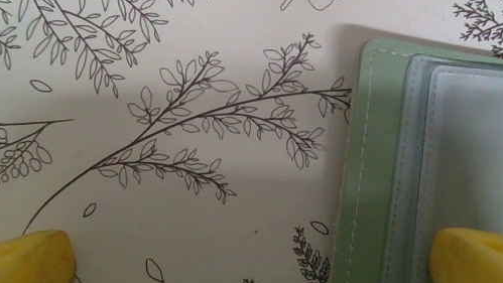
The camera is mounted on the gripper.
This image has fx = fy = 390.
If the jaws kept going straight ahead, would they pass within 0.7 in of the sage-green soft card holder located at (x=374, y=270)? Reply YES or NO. NO
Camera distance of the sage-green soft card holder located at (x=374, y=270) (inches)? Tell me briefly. 3.9 in or so.
